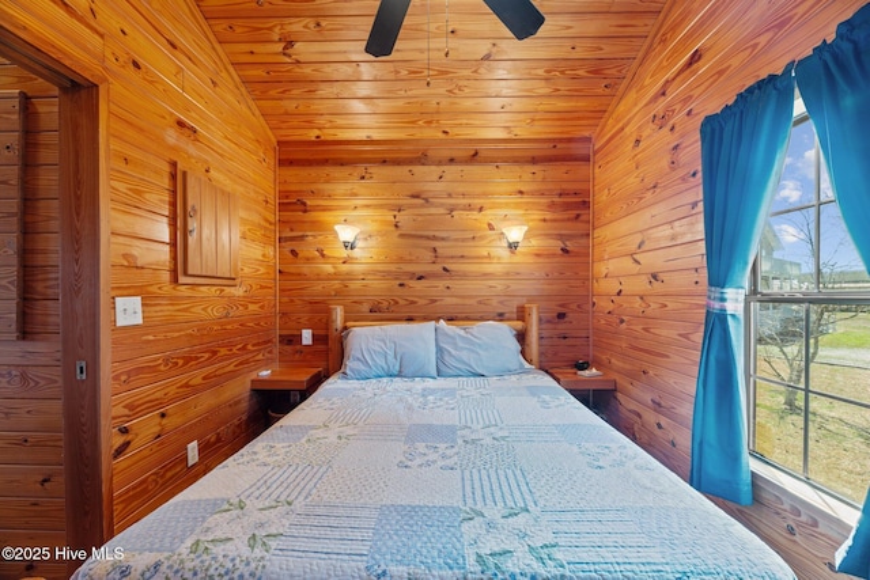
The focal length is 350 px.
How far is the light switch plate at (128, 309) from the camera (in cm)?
146.2
